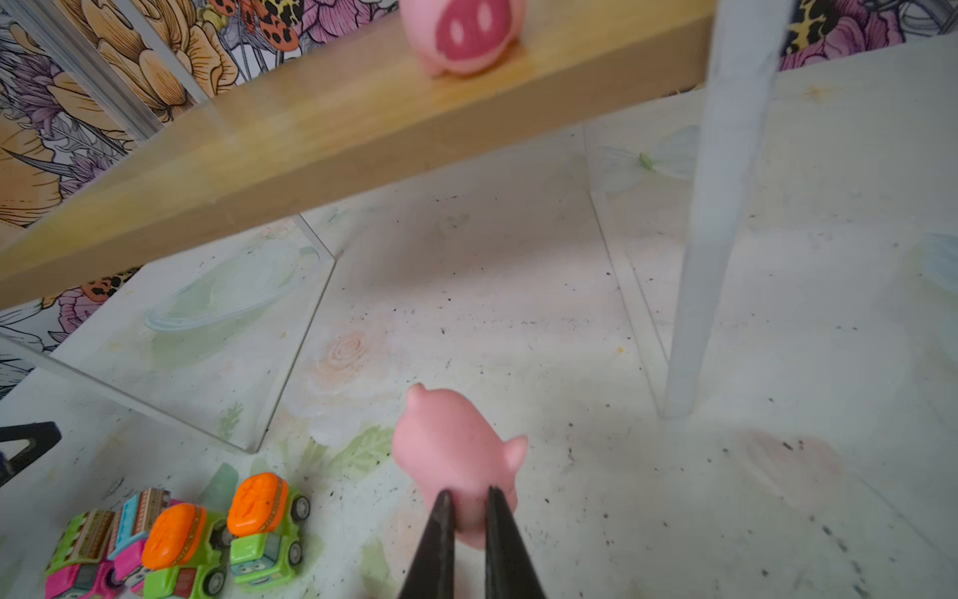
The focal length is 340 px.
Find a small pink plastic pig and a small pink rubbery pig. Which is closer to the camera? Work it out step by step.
Small pink plastic pig: at (460, 34), depth ≈ 7.4 cm
Small pink rubbery pig: at (450, 450), depth ≈ 9.8 cm
Depths: 7.4 < 9.8
Closer to the camera: small pink plastic pig
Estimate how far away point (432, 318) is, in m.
0.275
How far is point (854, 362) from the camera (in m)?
0.164
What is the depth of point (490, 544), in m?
0.075
